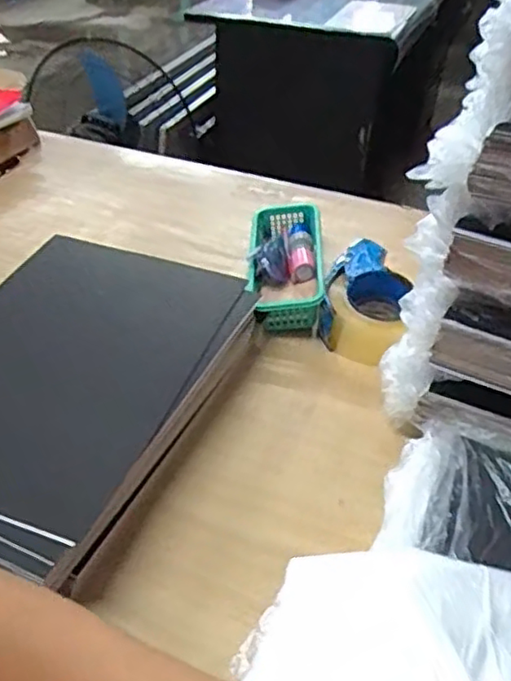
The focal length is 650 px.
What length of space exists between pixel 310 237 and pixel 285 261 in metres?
0.063

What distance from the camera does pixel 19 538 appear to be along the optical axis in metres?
0.466

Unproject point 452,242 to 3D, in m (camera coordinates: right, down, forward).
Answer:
(0.151, -0.075, 0.524)

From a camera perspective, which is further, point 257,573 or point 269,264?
point 269,264

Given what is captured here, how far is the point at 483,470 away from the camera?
1.673 ft

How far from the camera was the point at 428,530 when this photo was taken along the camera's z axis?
0.466 m

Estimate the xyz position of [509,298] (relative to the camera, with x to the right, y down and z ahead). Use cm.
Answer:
(19.5, -3.1, 52.4)

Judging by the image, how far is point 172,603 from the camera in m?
0.521

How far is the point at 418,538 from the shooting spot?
0.463 m

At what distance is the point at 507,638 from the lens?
39.4 cm

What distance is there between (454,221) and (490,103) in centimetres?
9.1

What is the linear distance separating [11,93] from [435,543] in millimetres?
1159

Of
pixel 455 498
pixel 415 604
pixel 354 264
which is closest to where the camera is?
pixel 415 604

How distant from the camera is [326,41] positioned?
8.727ft

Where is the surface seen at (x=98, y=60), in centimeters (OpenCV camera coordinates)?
(-47.1, -83.1, 194.7)

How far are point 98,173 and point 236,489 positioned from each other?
73.4 cm

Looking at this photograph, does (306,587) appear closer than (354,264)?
Yes

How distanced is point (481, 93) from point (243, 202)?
26.74 inches

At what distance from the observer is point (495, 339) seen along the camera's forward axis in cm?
54.6

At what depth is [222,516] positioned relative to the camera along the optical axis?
0.591m

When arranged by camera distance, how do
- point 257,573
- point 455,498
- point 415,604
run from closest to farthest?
point 415,604
point 455,498
point 257,573

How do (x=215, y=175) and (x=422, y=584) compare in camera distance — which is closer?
(x=422, y=584)

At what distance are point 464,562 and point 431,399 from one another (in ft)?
0.661
